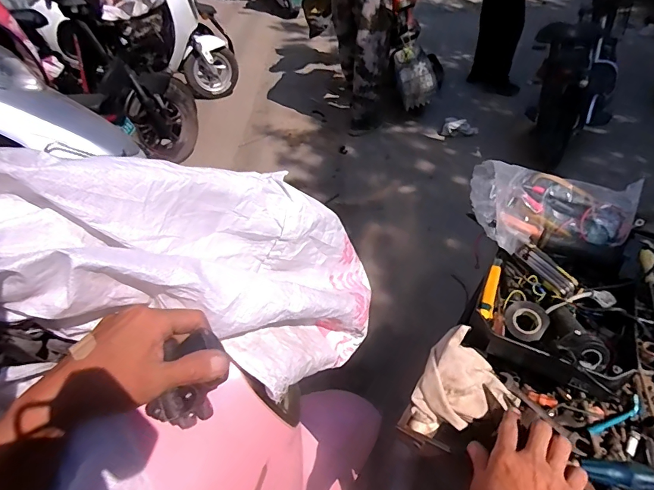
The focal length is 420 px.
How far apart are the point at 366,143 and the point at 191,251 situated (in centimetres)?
215.5

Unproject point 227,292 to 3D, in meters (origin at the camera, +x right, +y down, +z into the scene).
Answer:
(-0.097, 0.047, 0.418)

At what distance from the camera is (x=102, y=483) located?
1.224 ft

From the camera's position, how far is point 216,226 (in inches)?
18.49

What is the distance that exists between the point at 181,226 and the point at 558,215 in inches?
23.68

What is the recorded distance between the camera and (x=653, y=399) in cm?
57.9

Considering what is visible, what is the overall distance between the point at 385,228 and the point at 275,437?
1439mm

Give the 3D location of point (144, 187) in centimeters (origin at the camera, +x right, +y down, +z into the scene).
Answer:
(-16.9, -5.3, 39.9)

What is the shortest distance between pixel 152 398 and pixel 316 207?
11.75 inches

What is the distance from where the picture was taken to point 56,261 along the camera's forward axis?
0.329m

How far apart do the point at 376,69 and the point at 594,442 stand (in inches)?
86.11

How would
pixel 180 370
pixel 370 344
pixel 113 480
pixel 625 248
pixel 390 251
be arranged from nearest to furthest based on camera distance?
pixel 180 370, pixel 113 480, pixel 625 248, pixel 370 344, pixel 390 251

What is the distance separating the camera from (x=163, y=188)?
40.8 cm

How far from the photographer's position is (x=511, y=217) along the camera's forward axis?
2.312 feet

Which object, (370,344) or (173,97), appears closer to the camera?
(370,344)

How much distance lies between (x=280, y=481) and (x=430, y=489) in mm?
356

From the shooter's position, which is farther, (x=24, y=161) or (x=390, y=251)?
(x=390, y=251)

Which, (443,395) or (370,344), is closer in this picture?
(443,395)

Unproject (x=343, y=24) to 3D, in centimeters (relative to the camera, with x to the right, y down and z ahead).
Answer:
(8.9, -120.0, 230.7)

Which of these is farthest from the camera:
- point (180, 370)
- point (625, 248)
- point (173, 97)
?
point (173, 97)

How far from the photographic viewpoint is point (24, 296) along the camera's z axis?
1.128 ft

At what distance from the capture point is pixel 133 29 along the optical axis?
192.7 centimetres

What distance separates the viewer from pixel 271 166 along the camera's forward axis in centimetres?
231.9
